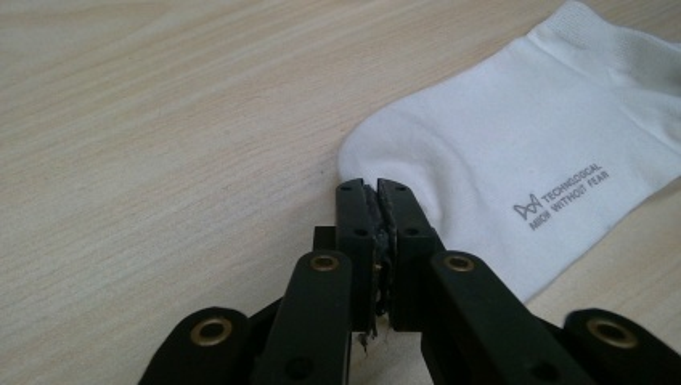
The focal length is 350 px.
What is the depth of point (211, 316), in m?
0.060
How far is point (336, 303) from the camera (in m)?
0.059
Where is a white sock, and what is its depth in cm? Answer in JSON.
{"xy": [530, 148], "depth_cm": 13.4}
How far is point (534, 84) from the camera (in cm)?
14.9
